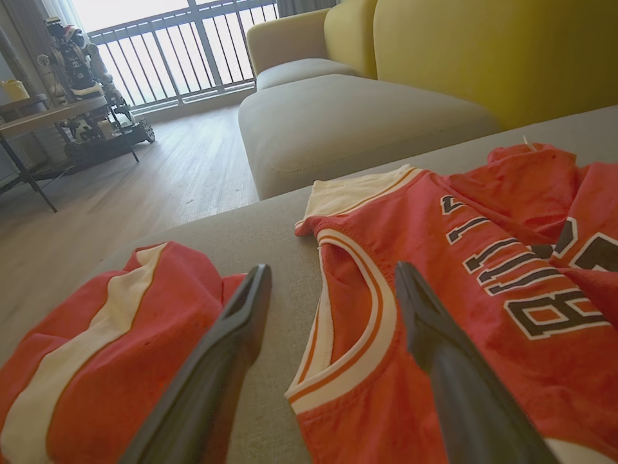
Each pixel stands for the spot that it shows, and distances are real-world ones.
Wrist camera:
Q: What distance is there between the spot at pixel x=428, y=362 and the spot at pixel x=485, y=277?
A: Approx. 15.4cm
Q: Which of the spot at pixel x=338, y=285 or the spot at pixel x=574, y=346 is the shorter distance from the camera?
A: The spot at pixel x=574, y=346
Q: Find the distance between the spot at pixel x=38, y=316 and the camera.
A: Approx. 98.0cm
